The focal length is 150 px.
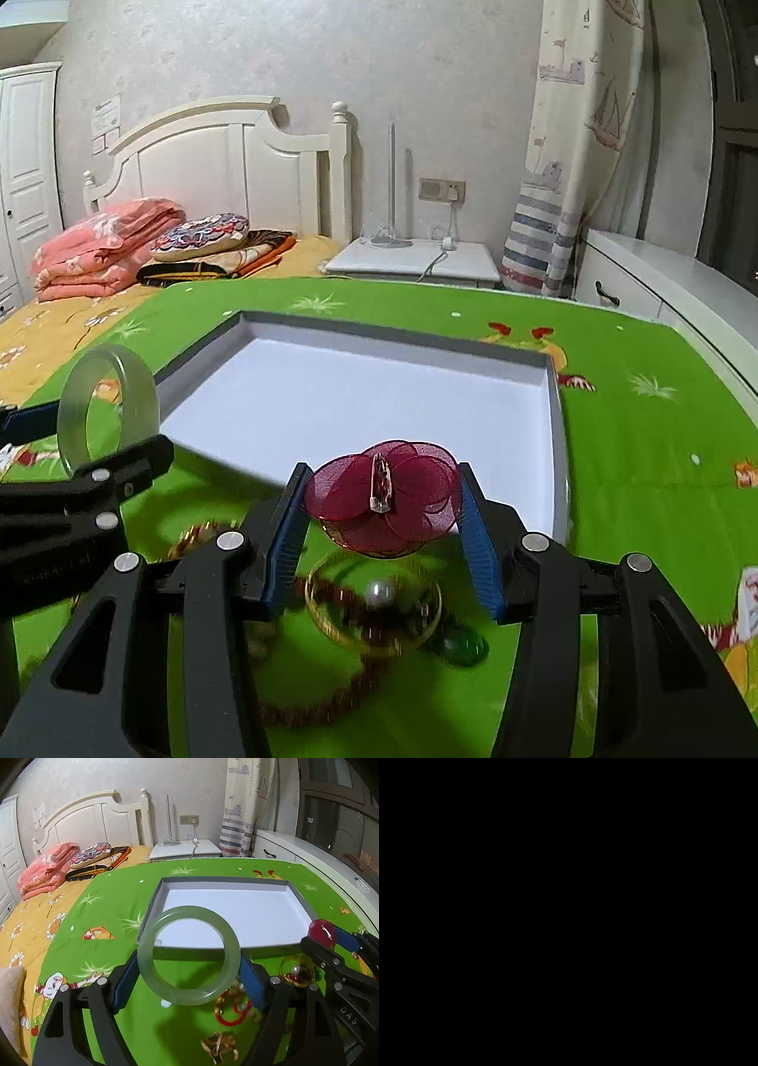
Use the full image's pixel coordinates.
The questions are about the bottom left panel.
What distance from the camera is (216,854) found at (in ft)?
3.267

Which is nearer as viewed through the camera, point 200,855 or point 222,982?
point 222,982

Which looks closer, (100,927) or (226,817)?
(100,927)

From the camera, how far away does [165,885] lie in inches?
11.78

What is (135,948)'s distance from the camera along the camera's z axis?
0.201 metres

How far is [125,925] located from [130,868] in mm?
262

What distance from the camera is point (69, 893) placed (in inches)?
27.12

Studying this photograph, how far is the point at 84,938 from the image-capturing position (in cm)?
21.5

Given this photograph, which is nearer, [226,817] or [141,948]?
[141,948]

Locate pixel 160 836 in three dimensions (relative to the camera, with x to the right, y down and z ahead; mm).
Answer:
(-263, -718, 1212)

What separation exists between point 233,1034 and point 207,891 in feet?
0.838

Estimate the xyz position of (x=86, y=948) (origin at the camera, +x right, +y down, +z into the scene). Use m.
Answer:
(-0.174, 0.058, 0.199)

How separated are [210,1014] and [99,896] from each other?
13.62 inches

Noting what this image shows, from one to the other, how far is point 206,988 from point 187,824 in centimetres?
138.6

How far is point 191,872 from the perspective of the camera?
37.3cm

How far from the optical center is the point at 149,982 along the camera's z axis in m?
0.093

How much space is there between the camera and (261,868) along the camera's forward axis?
39.6cm

